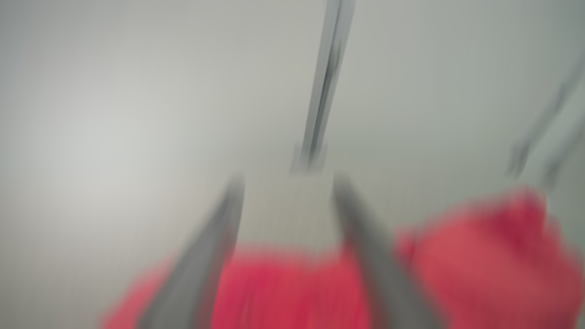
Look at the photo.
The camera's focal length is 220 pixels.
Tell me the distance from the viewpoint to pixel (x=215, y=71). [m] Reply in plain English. The camera is 0.481 meters from pixel (x=215, y=71).
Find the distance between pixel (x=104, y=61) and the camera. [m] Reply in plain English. Pixel (x=104, y=61) sits about 0.410 meters away.
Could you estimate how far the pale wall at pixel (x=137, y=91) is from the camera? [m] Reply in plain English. 0.456 meters from the camera.
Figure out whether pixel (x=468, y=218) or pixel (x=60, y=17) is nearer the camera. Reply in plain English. Pixel (x=468, y=218), by the look of it.
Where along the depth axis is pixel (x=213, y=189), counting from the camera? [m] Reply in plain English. The depth is 0.273 meters.
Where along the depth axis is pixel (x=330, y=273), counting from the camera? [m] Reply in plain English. The depth is 0.164 meters.
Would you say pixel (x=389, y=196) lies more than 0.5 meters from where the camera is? no
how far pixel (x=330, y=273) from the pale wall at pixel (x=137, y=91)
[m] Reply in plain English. About 0.521 meters, straight-line.
